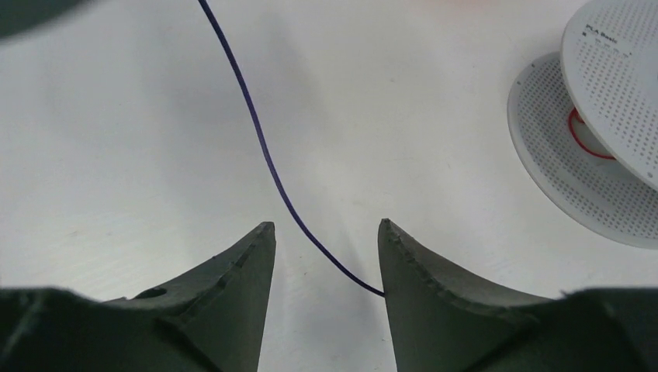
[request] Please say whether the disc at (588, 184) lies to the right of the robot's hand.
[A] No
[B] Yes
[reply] B
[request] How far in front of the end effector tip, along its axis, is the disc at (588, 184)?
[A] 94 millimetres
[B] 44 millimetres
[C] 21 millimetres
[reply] A
